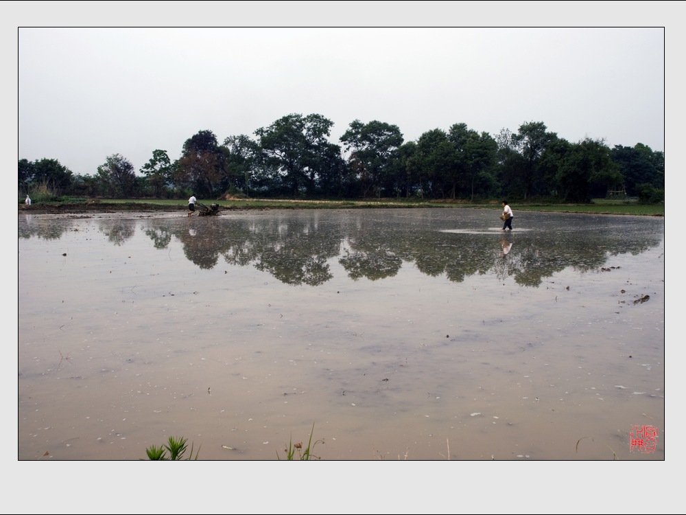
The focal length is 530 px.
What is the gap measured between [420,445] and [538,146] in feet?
195

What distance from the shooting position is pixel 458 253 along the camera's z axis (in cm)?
1392

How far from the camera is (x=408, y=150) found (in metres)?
62.4

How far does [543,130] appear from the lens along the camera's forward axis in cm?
5745

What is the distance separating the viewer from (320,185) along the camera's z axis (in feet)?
219

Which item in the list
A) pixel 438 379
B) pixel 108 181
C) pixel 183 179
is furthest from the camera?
pixel 183 179

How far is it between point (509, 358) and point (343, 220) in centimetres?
2519

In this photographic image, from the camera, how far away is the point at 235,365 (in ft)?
17.5

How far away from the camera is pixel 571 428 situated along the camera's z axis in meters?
4.08

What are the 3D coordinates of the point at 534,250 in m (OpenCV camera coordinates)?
(5.27, -0.18, 14.60)

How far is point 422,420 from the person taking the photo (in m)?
4.19

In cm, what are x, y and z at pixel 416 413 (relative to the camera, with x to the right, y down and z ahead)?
(59, 126, 431)

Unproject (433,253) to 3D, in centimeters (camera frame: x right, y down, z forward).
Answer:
(240, -12, 1413)

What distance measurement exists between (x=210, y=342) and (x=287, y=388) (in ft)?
5.45

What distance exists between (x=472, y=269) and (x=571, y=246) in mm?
6276

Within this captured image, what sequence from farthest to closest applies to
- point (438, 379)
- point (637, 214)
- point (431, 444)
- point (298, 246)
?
point (637, 214), point (298, 246), point (438, 379), point (431, 444)

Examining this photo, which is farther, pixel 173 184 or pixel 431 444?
pixel 173 184

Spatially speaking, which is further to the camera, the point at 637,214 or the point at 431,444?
the point at 637,214

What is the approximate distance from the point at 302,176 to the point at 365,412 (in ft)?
207

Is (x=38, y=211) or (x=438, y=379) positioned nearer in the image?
(x=438, y=379)

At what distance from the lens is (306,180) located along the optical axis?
66423mm

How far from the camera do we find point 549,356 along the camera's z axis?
5589 mm

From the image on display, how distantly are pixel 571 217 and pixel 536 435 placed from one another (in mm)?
32685
